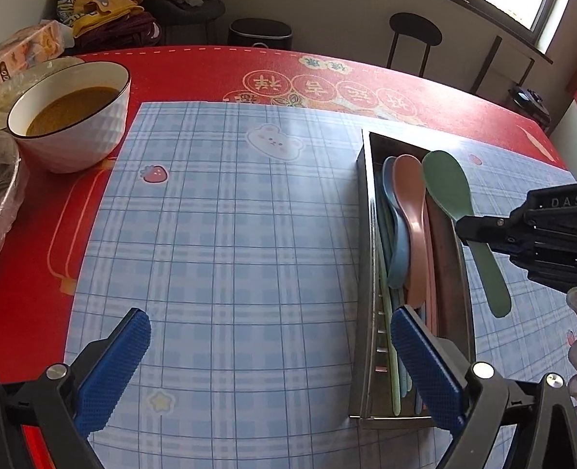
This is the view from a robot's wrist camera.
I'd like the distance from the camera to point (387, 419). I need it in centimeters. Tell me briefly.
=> Along the camera's viewing axis, point (387, 419) is 15.1 centimeters out.
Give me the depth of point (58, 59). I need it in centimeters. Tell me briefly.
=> The camera sees point (58, 59) at a depth of 32.6 centimeters.
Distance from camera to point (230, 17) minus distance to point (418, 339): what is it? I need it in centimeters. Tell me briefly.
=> Subtracting the depth of point (418, 339) from that of point (230, 17) gives 85.0 centimeters.
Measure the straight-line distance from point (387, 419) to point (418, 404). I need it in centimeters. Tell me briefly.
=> A straight line from point (387, 419) to point (418, 404) would be 6.5 centimeters long.
